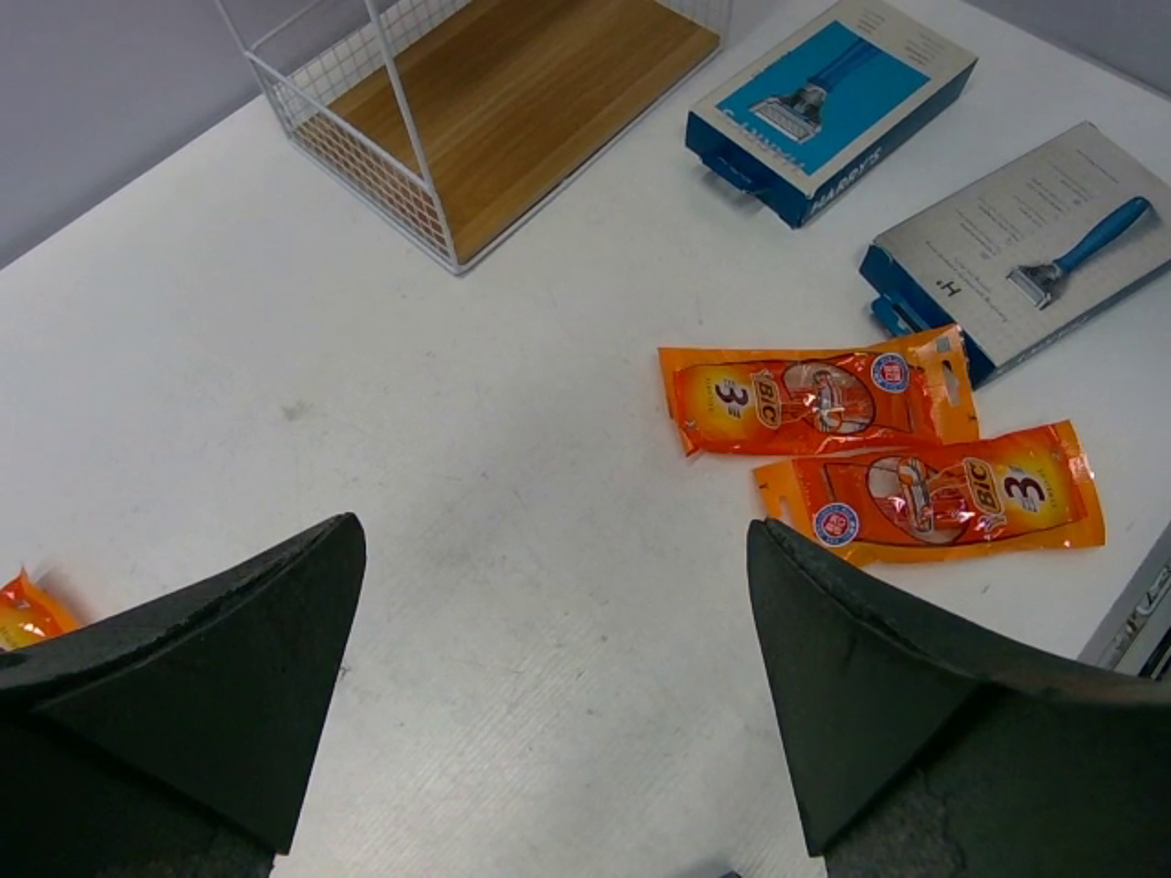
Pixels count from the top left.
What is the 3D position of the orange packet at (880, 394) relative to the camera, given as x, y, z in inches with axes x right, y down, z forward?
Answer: [7.1, -1.2, 16.9]
